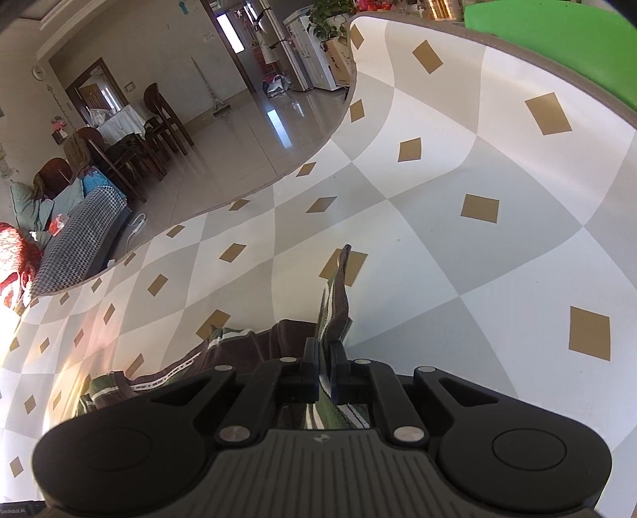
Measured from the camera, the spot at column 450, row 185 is 35 cm away.
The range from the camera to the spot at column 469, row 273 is 25 cm.
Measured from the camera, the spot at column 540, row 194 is 26 cm away.
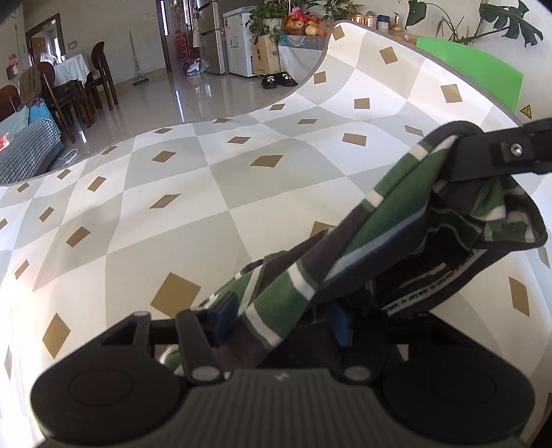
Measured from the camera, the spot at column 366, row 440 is 4 cm away.
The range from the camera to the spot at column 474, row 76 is 37 cm.
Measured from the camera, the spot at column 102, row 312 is 22 cm away.
